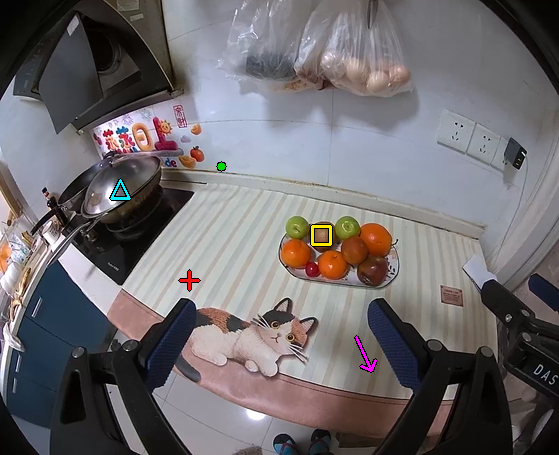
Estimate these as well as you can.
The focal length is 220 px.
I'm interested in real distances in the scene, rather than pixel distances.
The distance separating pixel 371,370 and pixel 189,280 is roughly 441 mm.
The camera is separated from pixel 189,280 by 471 mm.
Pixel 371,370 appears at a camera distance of 315 mm.
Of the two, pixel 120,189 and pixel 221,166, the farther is pixel 221,166.
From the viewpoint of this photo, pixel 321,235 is 458 mm away.
